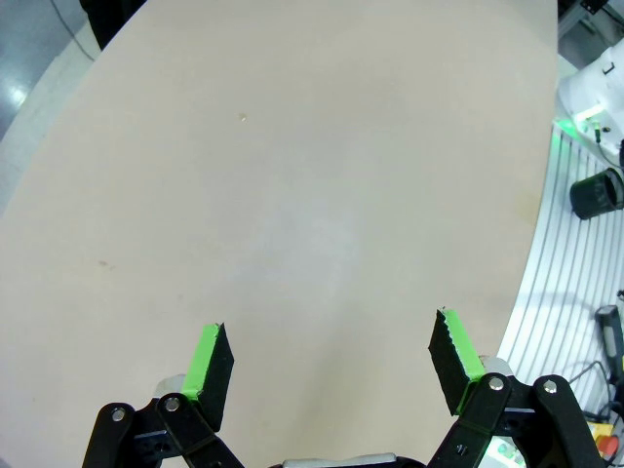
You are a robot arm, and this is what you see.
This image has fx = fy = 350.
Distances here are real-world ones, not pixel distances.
The straight-line distance between pixel (370, 283) and pixel (63, 177) is 362 millimetres.
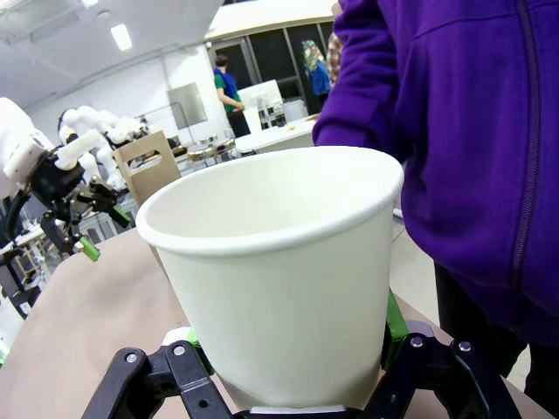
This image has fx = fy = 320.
The straight-line distance between pixel (23, 86) and pixel (314, 85) is 4385 millimetres.
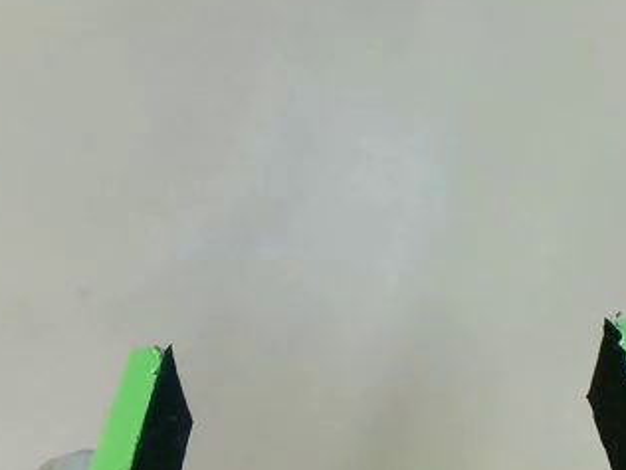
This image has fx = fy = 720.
The straight-line distance between pixel (256, 272) and pixel (599, 274) is 177 millimetres.
